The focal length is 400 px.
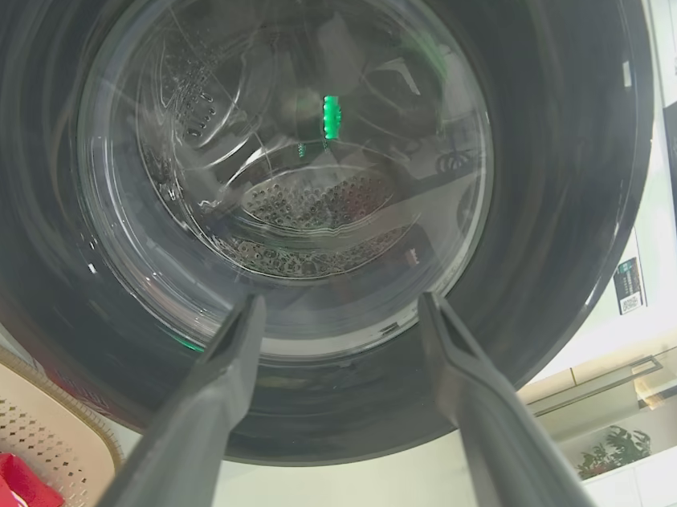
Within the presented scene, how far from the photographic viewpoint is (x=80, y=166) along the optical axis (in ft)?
0.911

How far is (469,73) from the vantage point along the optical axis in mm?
259

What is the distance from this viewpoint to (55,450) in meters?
0.371

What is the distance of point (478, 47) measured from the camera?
0.244 metres

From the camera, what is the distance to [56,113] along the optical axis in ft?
0.819

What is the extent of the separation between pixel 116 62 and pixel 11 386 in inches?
11.79

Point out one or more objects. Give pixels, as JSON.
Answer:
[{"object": "washing machine door", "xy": [541, 197]}]

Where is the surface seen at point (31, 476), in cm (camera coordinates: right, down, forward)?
(-28.7, 21.0, 36.1)

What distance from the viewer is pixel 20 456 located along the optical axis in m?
0.364

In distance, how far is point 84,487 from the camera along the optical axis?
37.2cm

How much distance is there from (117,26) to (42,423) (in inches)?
14.02

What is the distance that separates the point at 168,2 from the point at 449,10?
0.582 feet

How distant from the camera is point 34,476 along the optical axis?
0.364m

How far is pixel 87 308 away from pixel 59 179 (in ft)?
0.316

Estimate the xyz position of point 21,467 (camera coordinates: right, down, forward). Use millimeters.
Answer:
(-293, 199, 357)
